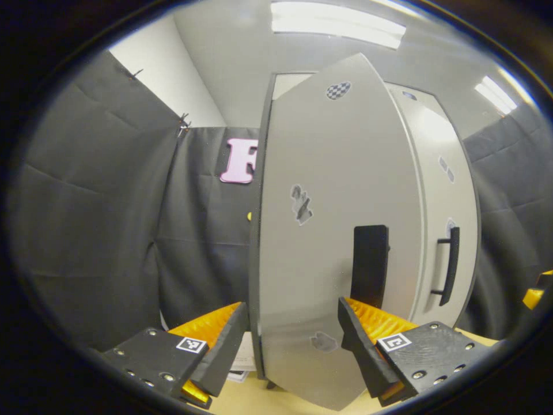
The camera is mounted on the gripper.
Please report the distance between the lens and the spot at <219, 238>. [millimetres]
988
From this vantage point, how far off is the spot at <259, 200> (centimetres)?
37.1
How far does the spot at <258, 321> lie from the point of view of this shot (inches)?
12.5
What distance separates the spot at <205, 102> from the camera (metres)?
2.245
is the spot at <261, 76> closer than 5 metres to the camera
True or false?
true
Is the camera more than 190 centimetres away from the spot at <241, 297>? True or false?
false
